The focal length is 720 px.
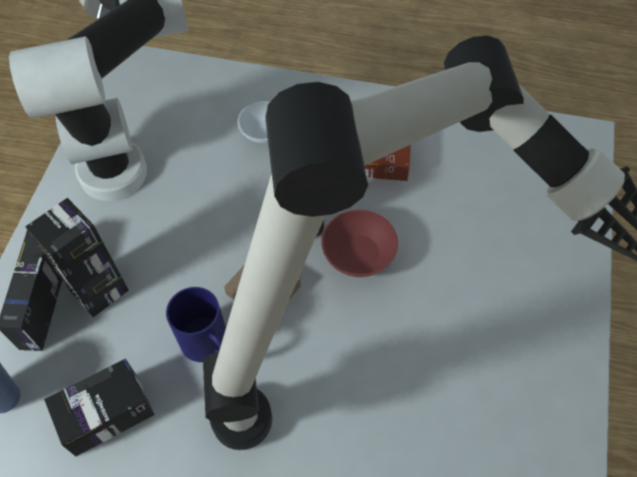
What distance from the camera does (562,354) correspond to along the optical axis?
1.092m

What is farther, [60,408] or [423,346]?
[423,346]

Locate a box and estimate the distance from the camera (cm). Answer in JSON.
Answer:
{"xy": [78, 256], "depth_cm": 100.8}

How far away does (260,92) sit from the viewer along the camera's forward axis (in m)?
1.374

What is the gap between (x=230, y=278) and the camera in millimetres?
1169

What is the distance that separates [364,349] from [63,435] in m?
0.443

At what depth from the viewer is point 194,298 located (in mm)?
1070

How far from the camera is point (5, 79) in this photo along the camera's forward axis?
2.299 metres

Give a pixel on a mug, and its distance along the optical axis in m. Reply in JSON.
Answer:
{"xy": [196, 317], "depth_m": 1.123}

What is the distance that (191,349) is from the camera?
1.054 metres

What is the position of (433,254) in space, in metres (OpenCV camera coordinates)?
(0.191, 0.026, 1.186)

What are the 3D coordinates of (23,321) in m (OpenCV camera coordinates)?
(-0.423, 0.119, 1.038)

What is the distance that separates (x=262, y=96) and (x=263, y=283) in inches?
31.15

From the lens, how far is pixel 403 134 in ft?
1.890

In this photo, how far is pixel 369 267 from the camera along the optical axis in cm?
117.1

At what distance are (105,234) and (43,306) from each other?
170 mm

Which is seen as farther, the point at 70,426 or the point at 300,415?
the point at 300,415

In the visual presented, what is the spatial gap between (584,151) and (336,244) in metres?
0.526
